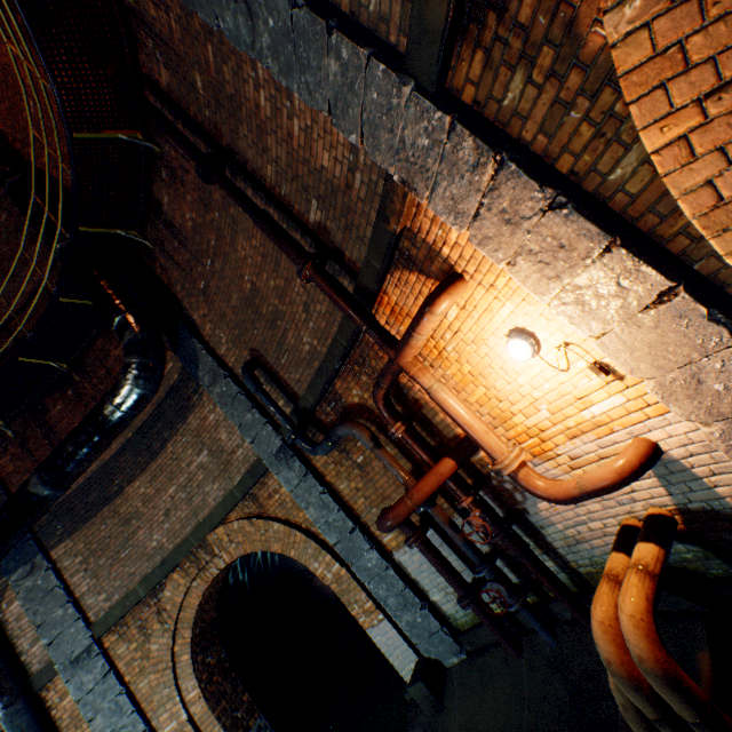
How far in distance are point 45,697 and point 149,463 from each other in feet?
13.9

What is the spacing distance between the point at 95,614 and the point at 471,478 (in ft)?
25.8

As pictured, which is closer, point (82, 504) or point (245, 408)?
point (245, 408)

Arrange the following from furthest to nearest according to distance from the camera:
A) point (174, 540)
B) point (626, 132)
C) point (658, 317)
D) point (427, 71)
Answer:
point (174, 540), point (427, 71), point (658, 317), point (626, 132)

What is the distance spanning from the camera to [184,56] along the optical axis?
441 cm

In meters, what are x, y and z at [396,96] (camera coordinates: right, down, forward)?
(0.20, -1.77, 2.40)

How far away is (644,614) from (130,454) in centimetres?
875

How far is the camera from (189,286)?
6914 mm

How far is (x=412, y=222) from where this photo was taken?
3.31 meters

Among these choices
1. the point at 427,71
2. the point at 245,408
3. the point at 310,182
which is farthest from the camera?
the point at 245,408

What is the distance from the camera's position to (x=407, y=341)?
362 cm

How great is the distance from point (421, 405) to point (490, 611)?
2566 mm

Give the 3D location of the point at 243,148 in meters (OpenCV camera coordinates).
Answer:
(-1.54, -2.73, 4.58)

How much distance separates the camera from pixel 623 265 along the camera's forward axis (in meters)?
2.00

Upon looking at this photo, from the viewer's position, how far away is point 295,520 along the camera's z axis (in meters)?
6.69

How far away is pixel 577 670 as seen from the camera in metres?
3.98

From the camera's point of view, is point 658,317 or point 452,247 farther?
point 452,247

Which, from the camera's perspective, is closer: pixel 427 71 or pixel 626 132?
pixel 626 132

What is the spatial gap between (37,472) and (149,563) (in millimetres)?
2712

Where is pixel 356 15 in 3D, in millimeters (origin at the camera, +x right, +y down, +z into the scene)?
(-65, -2357, 2461)

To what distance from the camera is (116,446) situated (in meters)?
7.92

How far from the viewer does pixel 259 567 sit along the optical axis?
10914 millimetres

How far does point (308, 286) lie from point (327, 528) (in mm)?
4008
